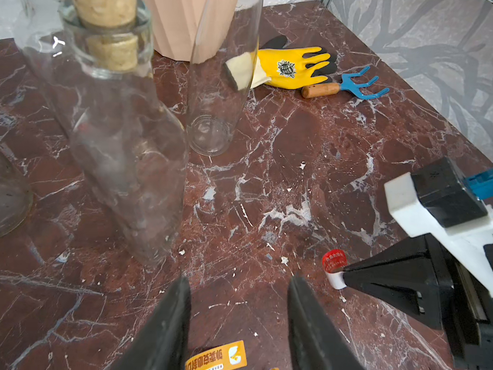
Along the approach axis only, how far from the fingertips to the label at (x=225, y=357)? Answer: 7 cm
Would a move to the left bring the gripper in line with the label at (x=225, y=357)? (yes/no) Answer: yes
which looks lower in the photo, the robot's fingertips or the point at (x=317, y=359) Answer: the point at (x=317, y=359)
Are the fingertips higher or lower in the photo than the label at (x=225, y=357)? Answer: higher
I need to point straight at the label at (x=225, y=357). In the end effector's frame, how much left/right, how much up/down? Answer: left 1 cm, then down 20 cm
